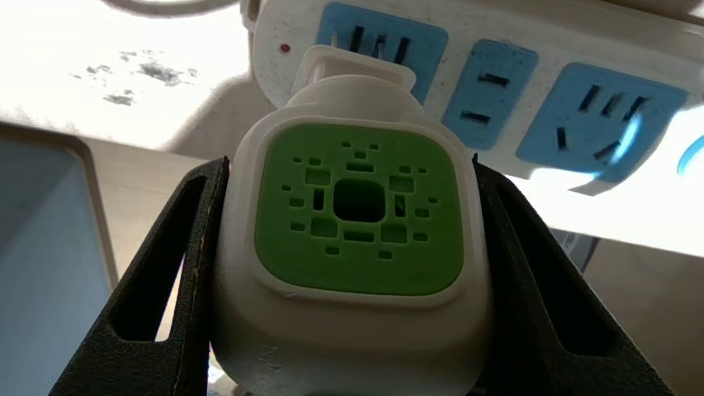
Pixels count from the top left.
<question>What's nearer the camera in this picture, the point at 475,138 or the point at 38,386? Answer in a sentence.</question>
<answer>Between the point at 475,138 and the point at 38,386, the one more in the foreground is the point at 475,138.</answer>
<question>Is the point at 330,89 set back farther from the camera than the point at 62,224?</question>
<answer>no</answer>
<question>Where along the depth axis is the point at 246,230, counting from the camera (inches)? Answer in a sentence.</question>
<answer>Measured from the camera, the point at 246,230 is 3.9 in away.</answer>
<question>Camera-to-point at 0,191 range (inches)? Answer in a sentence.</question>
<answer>In this image, the depth of the point at 0,191 is roughly 42.2 in.</answer>
